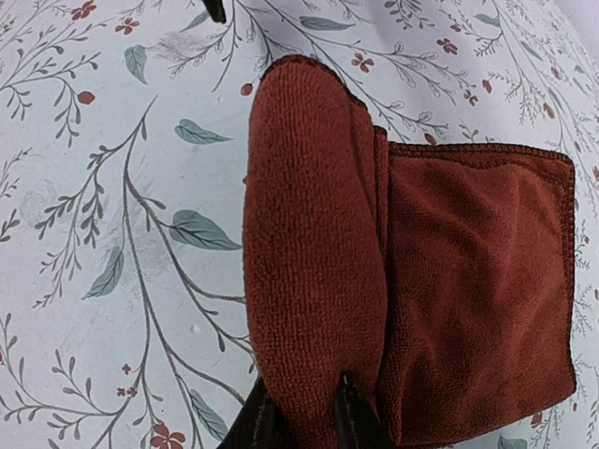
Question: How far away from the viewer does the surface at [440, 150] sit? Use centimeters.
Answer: It's about 14.9cm away.

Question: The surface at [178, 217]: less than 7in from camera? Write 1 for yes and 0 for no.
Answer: 1

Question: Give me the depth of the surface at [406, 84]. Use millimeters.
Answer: It's 165mm away.

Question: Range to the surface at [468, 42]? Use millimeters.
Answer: About 192mm.

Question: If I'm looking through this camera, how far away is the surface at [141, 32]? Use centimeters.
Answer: Maybe 14.4cm.

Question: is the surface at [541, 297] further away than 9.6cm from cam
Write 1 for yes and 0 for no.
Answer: 1

